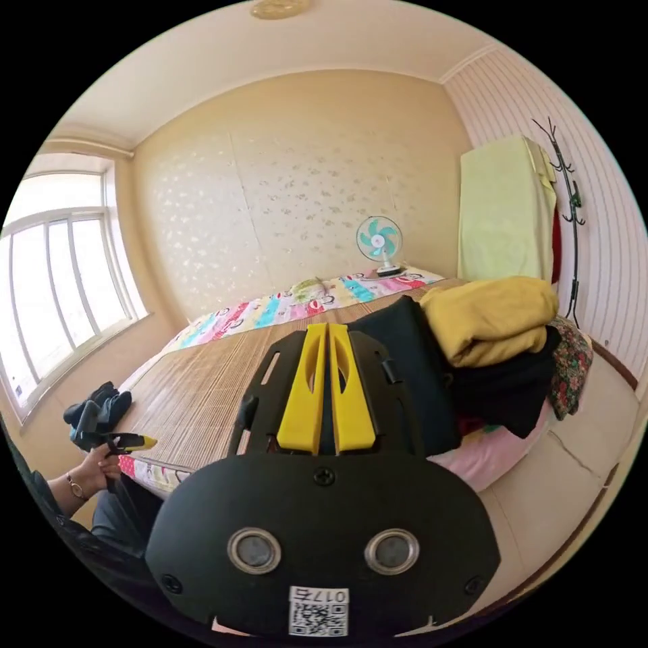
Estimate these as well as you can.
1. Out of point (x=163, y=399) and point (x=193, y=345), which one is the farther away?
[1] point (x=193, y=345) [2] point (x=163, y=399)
1
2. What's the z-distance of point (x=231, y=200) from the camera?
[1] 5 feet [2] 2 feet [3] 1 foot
1
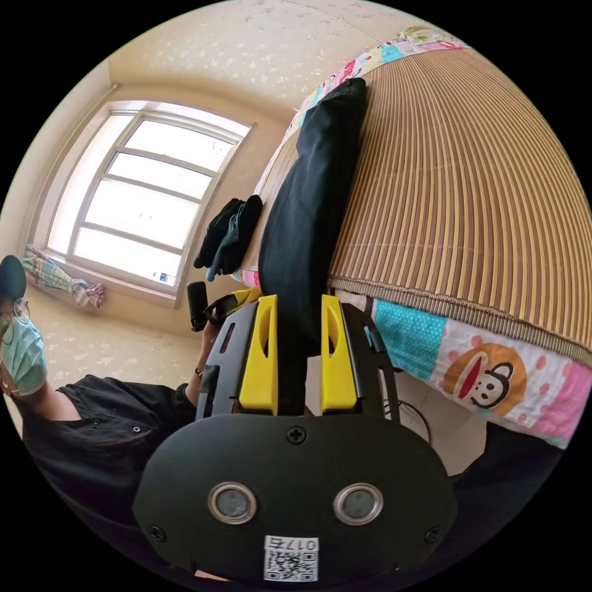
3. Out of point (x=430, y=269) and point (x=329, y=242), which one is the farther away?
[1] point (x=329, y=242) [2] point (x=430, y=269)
1
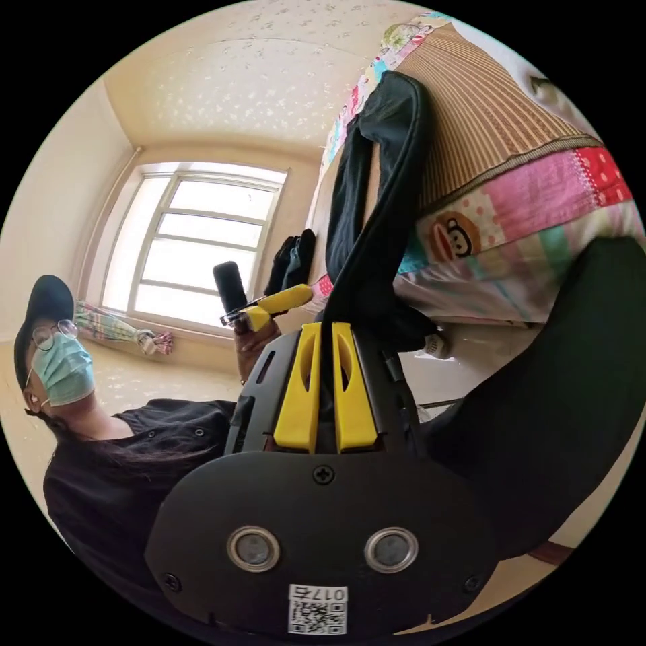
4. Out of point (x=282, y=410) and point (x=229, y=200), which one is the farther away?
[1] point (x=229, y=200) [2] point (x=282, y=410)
1
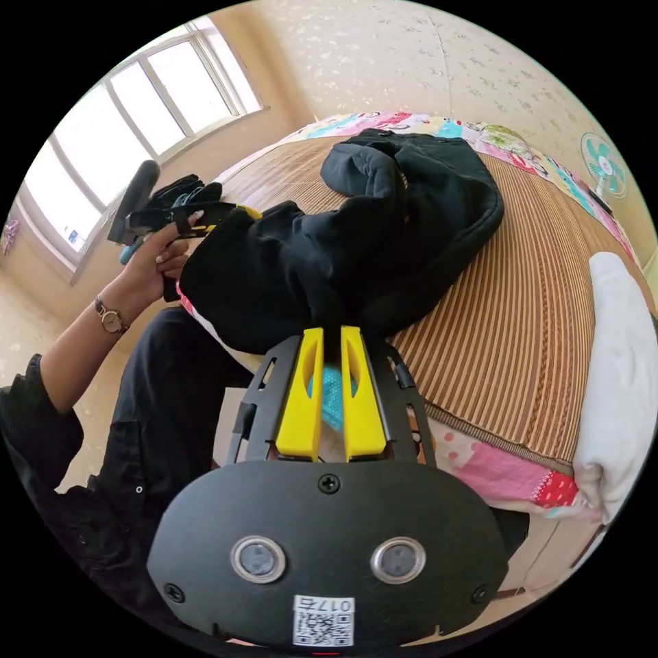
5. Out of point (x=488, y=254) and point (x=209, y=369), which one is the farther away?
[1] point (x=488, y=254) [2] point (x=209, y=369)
2
